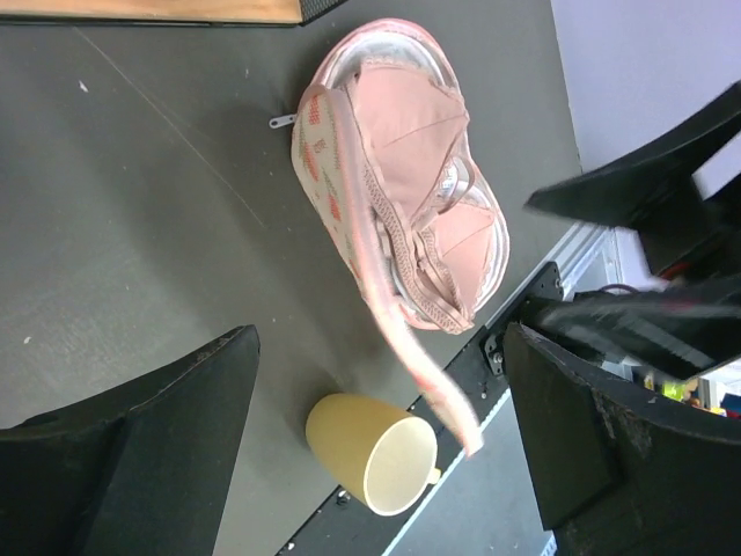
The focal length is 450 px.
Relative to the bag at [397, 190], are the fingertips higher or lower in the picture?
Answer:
In the picture, the fingertips appear lower than the bag at [397, 190].
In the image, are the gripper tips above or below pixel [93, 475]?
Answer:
In the image, the gripper tips are above pixel [93, 475].
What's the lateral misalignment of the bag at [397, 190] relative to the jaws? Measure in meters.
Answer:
For the bag at [397, 190]: 0.016 m to the right.
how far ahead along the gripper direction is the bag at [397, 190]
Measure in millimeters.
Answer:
Still 239 mm.
